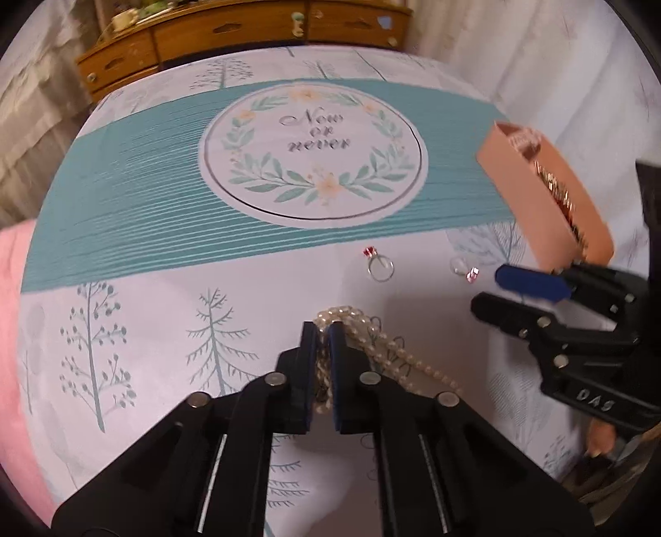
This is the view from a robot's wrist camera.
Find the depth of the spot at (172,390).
112 mm
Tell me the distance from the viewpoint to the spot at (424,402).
68 mm
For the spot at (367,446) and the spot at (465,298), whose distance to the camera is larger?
the spot at (465,298)
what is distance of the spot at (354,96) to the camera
240 mm
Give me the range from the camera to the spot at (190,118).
208 mm
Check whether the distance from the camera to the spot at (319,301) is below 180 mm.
yes
